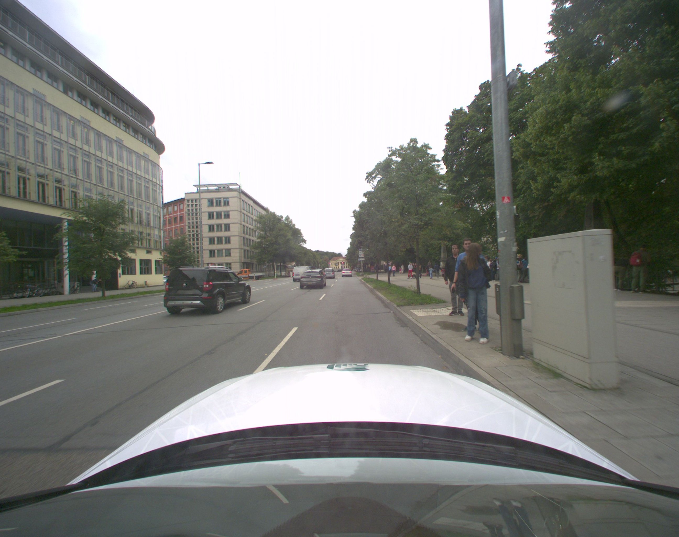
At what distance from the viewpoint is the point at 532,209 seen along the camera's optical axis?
1501cm

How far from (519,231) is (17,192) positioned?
4224 cm

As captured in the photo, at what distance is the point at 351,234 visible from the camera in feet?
226

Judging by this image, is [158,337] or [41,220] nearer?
[158,337]

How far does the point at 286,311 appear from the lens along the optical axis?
9.06 meters

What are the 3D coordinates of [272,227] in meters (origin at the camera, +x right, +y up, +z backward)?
(-17.66, 9.53, -62.23)

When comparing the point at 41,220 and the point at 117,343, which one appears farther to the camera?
the point at 41,220

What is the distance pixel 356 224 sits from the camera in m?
58.0

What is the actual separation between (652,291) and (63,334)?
18.9 m

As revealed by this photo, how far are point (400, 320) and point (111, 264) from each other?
20.0 meters

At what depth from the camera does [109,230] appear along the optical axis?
18059 mm

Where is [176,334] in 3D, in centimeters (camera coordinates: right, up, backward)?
(-405, -160, -612)

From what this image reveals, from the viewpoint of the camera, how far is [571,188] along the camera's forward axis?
997 centimetres

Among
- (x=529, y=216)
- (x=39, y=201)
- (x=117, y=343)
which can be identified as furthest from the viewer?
(x=39, y=201)

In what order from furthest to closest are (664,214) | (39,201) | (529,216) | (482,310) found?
1. (39,201)
2. (529,216)
3. (664,214)
4. (482,310)

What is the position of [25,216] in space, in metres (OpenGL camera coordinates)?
(-27.60, 4.29, -21.99)

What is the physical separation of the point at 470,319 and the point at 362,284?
54.3ft

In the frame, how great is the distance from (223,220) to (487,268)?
215 ft

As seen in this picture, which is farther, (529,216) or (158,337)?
(529,216)

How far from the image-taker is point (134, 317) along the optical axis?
27.3ft

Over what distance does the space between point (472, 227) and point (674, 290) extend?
19.7m

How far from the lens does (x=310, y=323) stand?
7084mm

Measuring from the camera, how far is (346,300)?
11.5 metres
